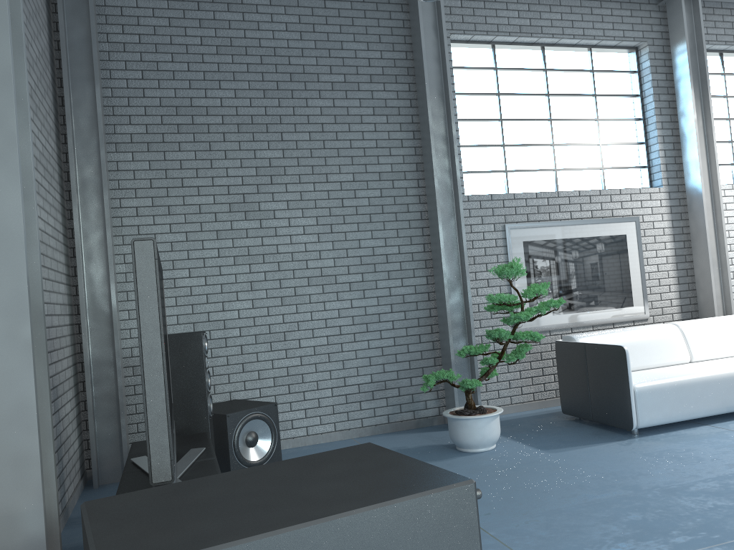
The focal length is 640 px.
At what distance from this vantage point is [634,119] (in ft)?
21.5

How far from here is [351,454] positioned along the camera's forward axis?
0.54m

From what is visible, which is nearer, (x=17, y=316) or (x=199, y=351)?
(x=17, y=316)

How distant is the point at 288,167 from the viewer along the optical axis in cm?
529

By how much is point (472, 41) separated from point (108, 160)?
346cm

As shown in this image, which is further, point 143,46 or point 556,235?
point 556,235

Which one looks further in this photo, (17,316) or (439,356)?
(439,356)

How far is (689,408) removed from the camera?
465 cm

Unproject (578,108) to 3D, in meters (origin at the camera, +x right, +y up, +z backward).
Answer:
(2.13, 1.68, -6.39)

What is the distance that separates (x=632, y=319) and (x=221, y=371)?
154 inches

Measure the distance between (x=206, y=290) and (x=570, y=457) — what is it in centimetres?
296

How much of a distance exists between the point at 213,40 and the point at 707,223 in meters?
4.86

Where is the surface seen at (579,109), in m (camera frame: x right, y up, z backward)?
(2.14, 1.66, -6.40)

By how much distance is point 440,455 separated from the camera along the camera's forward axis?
451 centimetres

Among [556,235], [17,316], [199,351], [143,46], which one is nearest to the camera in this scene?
[17,316]

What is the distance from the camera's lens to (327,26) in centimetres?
546

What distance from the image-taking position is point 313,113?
17.7ft

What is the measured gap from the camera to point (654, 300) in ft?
20.6

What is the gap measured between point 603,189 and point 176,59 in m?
4.19

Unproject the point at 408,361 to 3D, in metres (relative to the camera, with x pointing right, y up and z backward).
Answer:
(0.36, -0.75, -5.50)

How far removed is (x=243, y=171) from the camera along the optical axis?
518 cm

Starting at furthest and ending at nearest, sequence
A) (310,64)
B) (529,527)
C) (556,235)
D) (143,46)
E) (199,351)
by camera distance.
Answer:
(556,235), (310,64), (143,46), (199,351), (529,527)

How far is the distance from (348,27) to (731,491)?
14.6 feet
